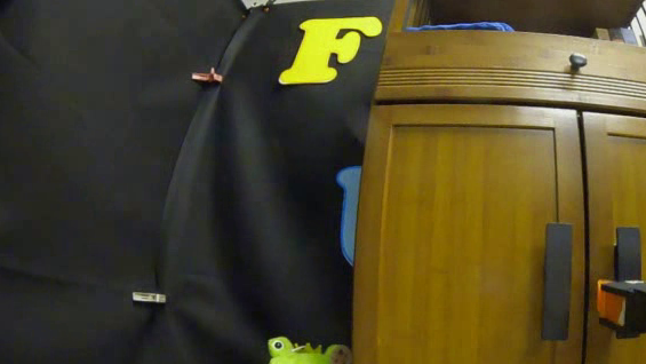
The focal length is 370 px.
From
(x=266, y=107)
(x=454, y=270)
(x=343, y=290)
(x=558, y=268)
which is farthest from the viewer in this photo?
(x=266, y=107)

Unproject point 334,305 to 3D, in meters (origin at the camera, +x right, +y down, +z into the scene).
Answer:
(0.015, 0.349, 0.891)

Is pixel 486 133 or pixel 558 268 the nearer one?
pixel 558 268

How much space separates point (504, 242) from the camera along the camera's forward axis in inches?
14.96

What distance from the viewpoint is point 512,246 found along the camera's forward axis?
0.375m

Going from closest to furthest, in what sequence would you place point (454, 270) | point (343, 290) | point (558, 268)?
point (558, 268), point (454, 270), point (343, 290)

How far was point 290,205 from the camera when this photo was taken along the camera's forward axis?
98.8 centimetres

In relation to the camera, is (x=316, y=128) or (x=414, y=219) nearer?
(x=414, y=219)

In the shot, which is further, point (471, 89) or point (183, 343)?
point (183, 343)

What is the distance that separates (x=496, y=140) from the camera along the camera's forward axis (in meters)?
0.419

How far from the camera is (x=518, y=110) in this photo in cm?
41.8

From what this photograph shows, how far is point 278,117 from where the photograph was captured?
1.076 meters

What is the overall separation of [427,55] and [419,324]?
42.7cm

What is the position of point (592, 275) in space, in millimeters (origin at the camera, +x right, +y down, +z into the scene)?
(303, 119, 320)

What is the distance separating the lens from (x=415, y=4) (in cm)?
73.2

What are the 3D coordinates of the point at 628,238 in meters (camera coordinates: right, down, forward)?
(0.327, 0.063, 0.291)

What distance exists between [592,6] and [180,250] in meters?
1.320

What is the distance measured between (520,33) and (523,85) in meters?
0.123

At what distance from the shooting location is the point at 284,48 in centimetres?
117.3

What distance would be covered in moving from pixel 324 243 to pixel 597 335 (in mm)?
711

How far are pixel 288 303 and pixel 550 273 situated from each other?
735mm

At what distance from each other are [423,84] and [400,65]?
56 mm

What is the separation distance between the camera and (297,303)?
0.915 m
